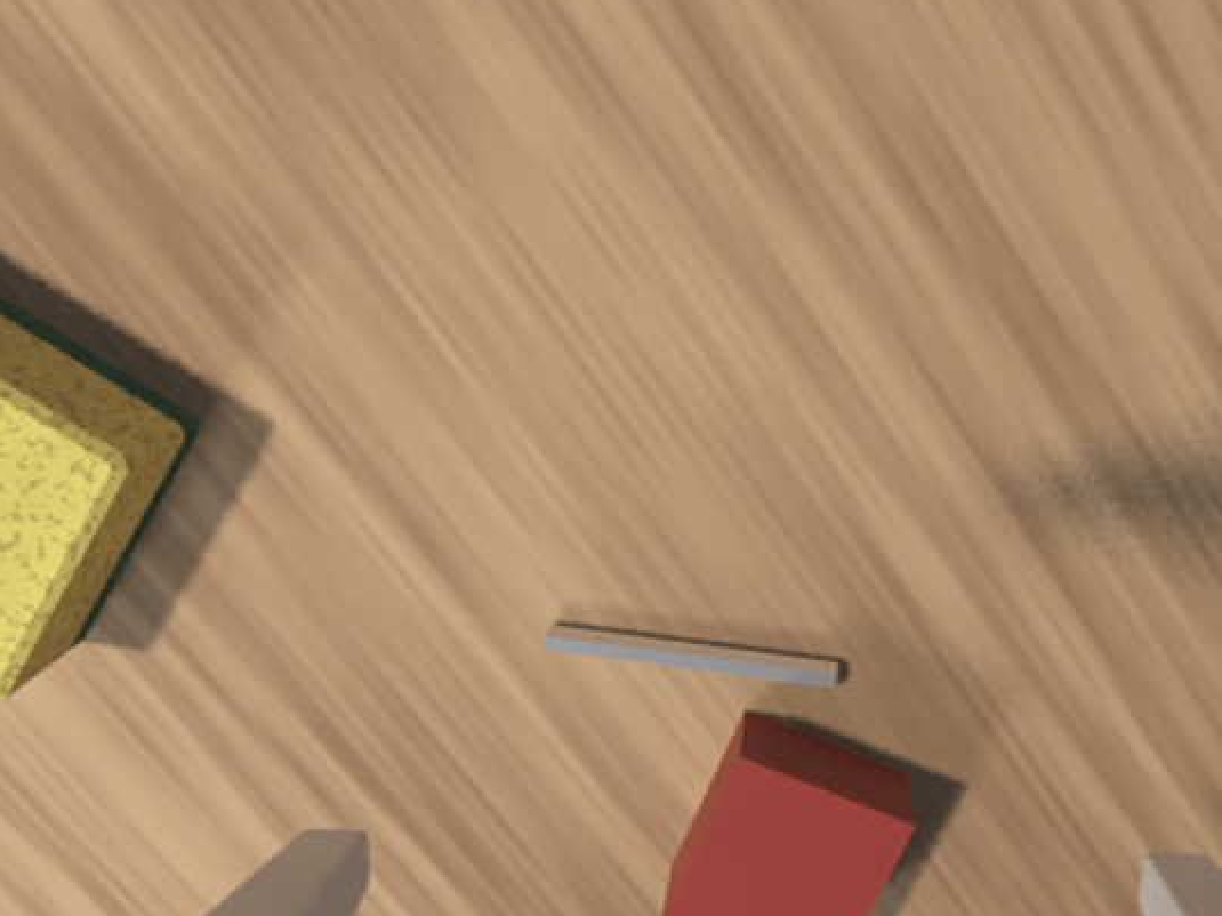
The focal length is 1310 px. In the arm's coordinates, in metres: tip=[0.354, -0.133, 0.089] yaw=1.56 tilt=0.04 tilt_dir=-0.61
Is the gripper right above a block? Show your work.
Block: pixel (789, 848)
Where the gripper would land: (786, 471)
Error right in the image ≈ 0.003 m
Error up in the image ≈ -0.073 m
Image right, in the arm's axes = (cos(yaw), sin(yaw)) = (cos(1.56), sin(1.56)) = (0.011, 1.000)
Image up, in the arm's axes = (-sin(yaw), cos(yaw)) = (-1.000, 0.011)
Move = error right · image right + error up · image up = 0.003 · (0.011, 1.000) + (-0.073) · (-1.000, 0.011) = (0.073, 0.002) m
Goal = tip + move = (0.354, -0.133) + (0.073, 0.002) = (0.427, -0.131) m
Distance to move = √(0.073² + 0.002²) = 0.073 m
Lined up (within 0.02 m)? 0.073 ≥ 0.02, so no
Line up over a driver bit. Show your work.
Driver bit: pixel (690, 656)
Where the gripper would land: (786, 471)
Error right in the image ≈ -0.019 m
Error up in the image ≈ -0.038 m
Image right, in the arm's axes = (cos(yaw), sin(yaw)) = (cos(1.56), sin(1.56)) = (0.011, 1.000)
Image up, in the arm's axes = (-sin(yaw), cos(yaw)) = (-1.000, 0.011)
Move = error right · image right + error up · image up = -0.019 · (0.011, 1.000) + (-0.038) · (-1.000, 0.011) = (0.038, -0.019) m
Goal = tip + move = (0.354, -0.133) + (0.038, -0.019) = (0.392, -0.152) m
Distance to move = √(0.038² + (-0.019)²) = 0.042 m
Already lined up (within 0.02 m)? 0.042 ≥ 0.02, so no
